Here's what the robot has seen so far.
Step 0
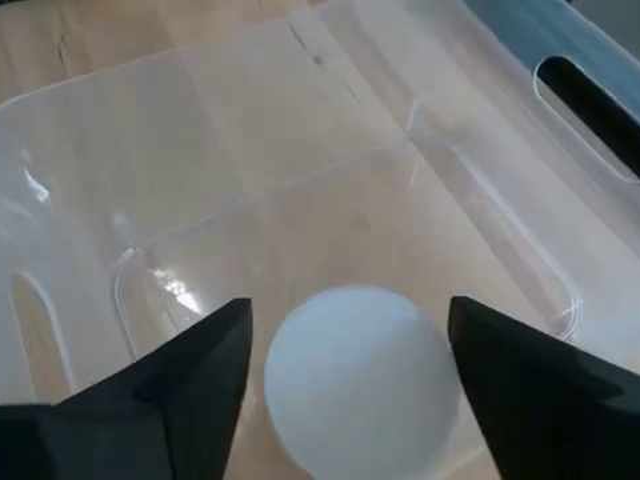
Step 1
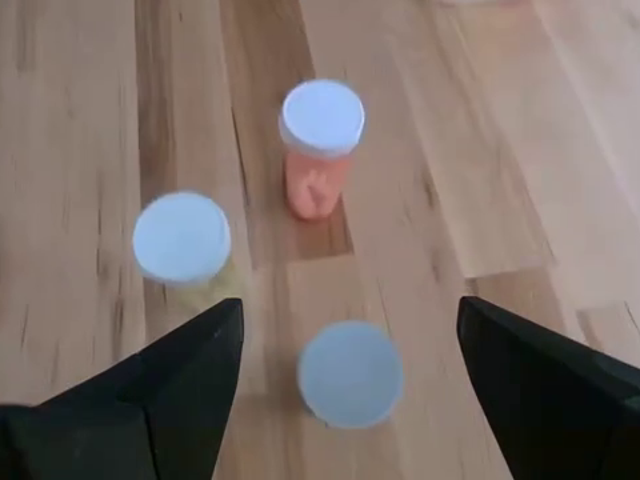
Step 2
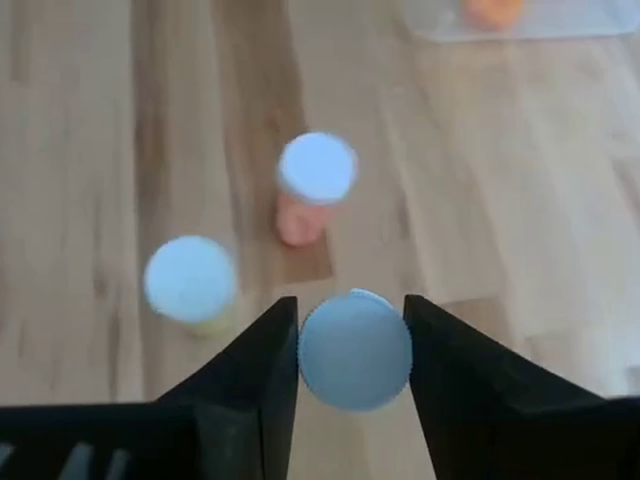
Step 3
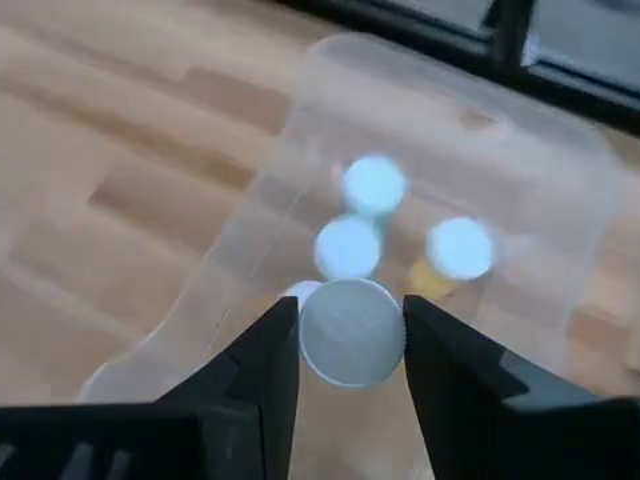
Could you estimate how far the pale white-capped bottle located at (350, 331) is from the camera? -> 10.1 centimetres.
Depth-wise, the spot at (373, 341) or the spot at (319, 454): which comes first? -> The spot at (373, 341).
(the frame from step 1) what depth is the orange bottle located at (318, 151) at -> 13.1 centimetres.
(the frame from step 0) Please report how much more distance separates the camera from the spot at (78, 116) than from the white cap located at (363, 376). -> 11.5 centimetres.
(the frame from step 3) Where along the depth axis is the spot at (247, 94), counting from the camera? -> 27.7 centimetres.
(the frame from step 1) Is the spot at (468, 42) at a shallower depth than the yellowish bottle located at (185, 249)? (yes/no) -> No.
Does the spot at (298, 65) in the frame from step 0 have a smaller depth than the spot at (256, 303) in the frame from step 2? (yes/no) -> No.
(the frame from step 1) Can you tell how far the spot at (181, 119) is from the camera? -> 19.9 centimetres.
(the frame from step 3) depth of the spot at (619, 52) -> 26.0 centimetres.
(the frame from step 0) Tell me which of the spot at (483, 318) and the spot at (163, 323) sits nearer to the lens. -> The spot at (483, 318).
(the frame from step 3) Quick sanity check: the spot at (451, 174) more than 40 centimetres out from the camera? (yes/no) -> No.
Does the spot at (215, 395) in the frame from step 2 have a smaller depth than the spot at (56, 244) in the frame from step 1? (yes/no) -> Yes.
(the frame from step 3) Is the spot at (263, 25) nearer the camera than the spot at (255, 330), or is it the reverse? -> The spot at (255, 330).
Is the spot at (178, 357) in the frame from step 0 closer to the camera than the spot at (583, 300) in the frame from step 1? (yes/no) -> Yes.
